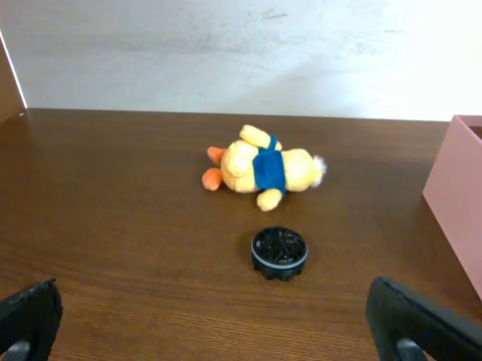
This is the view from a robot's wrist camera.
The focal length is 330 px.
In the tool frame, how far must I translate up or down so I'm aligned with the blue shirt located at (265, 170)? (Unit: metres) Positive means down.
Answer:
0.081
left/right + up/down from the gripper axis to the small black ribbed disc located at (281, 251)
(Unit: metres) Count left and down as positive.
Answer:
[-0.060, 0.118]
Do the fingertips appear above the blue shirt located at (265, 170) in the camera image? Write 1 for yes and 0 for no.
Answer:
0
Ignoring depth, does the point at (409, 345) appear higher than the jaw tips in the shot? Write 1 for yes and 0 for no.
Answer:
0
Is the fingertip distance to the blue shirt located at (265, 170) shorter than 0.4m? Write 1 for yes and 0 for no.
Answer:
1
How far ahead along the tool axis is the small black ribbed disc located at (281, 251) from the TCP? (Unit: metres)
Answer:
0.171
